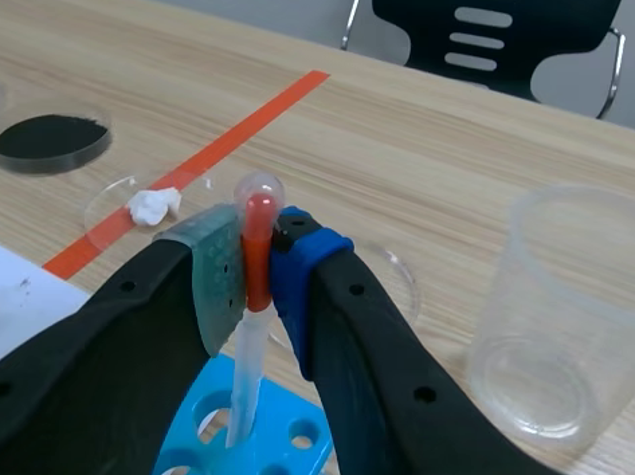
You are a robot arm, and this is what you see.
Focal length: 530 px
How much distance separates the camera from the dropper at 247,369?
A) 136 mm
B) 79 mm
A
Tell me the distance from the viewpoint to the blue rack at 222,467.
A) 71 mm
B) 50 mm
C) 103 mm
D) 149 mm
D
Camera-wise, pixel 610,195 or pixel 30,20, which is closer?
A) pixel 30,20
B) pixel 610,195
B
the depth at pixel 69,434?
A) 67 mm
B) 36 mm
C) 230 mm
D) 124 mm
A
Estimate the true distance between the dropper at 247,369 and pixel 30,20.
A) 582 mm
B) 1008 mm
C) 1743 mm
A
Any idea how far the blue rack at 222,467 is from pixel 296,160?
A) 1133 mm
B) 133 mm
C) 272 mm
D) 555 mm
C
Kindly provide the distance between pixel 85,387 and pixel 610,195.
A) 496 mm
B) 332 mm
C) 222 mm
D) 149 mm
C
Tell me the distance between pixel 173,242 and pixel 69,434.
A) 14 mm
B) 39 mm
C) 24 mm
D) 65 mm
B
